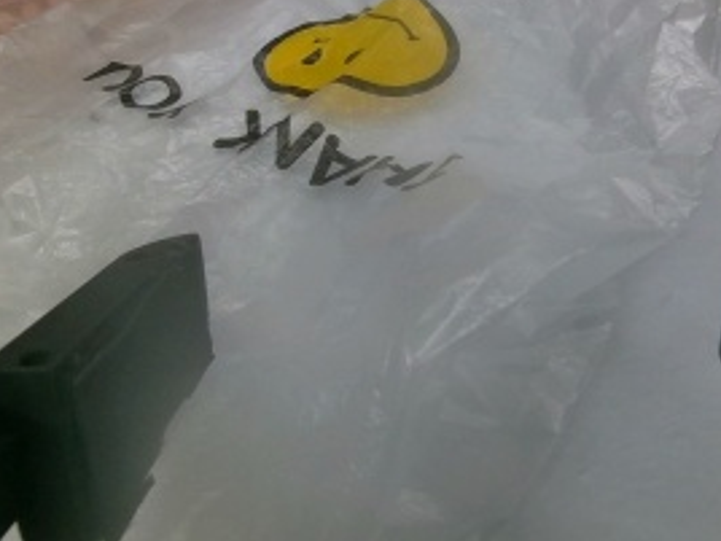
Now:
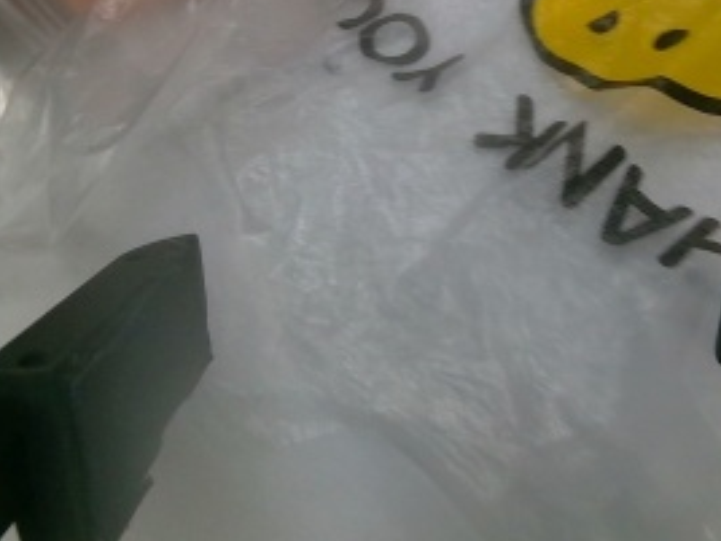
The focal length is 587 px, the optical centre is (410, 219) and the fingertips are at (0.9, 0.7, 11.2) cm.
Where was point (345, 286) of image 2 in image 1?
[100, 251]
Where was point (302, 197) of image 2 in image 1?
[64, 202]
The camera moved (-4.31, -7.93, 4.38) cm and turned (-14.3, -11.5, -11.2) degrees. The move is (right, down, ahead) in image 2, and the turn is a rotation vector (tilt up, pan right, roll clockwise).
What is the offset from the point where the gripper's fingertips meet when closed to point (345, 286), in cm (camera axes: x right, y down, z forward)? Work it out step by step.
Match in image 1: (100, 251)
Lens distortion: small
Without the rotation = (100, 251) rotated by (14.3, 11.5, 11.2) degrees = (245, 60)
Parallax in y = 60 - 286 = -226 px
Pixels from centre = 60 - 219 = -159 px
Depth = (focal length × move down - pixels from centre × move ahead) / parallax = (587 × (-7.93) - (-159) × 4.38) / (-226) = (-4654.91 - (-696.42)) / (-226) = -3958.49 / (-226) = 17.5 cm
Right of the camera = (x - centre x) × depth / focal length = (345 - 410) × 17.5 / 587 = -1.9 cm
Down from the camera = (y - centre y) × depth / focal length = (286 - 219) × 17.5 / 587 = 2.0 cm
From the fingertips = (right, down, depth) - fingertips = (-1.9, 2.0, 17.5) - (0.9, 0.7, 11.2) = (-2.8, 1.3, 6.3) cm
Between the fingers? no
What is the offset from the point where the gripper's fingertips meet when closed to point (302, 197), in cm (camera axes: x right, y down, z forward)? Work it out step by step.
Match in image 1: (64, 202)
Lens distortion: small
Without the rotation = (64, 202) rotated by (14.3, 11.5, 11.2) degrees = (218, 6)
Parallax in y = 6 - 197 = -191 px
Pixels from centre = 6 - 219 = -213 px
Depth = (focal length × move down - pixels from centre × move ahead) / parallax = (587 × (-7.93) - (-213) × 4.38) / (-191) = (-4654.91 - (-932.94)) / (-191) = -3721.97 / (-191) = 19.5 cm
Right of the camera = (x - centre x) × depth / focal length = (302 - 410) × 19.5 / 587 = -3.6 cm
Down from the camera = (y - centre y) × depth / focal length = (197 - 219) × 19.5 / 587 = -0.7 cm
From the fingertips = (right, down, depth) - fingertips = (-3.6, -0.7, 19.5) - (0.9, 0.7, 11.2) = (-4.5, -1.4, 8.3) cm
Between the fingers? no
